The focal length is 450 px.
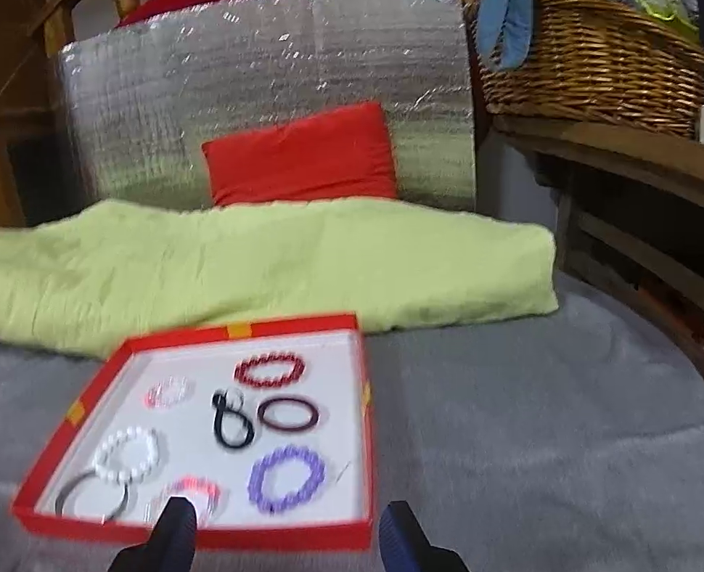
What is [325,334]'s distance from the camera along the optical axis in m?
0.47

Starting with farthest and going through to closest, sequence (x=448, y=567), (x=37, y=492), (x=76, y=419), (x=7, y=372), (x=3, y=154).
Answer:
1. (x=3, y=154)
2. (x=7, y=372)
3. (x=76, y=419)
4. (x=37, y=492)
5. (x=448, y=567)

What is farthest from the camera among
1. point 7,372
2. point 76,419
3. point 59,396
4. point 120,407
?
point 7,372

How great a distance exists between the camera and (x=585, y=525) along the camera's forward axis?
239 mm

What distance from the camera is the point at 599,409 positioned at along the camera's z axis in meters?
0.35

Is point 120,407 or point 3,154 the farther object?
point 3,154

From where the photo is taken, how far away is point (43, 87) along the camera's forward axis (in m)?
0.91

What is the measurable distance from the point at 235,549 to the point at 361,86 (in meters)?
0.96

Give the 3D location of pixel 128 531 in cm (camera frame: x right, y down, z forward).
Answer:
(-14.0, 15.0, 22.3)

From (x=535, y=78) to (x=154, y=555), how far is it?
76.3cm

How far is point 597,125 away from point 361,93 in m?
0.56

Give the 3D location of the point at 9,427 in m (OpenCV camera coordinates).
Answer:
(-0.367, 0.134, 0.358)

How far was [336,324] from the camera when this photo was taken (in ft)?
1.53

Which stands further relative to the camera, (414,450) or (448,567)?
(414,450)

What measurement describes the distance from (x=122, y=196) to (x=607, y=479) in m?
1.15

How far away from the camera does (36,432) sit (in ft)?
1.15

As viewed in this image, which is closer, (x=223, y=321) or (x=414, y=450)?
(x=414, y=450)

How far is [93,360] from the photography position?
0.48 meters

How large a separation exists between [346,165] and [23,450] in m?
0.79

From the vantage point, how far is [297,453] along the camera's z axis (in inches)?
12.07

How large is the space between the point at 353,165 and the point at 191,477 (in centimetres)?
76.6

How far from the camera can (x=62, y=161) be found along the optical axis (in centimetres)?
96.3

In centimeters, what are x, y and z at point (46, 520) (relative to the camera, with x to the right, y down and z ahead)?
(-21.1, 15.4, 22.4)
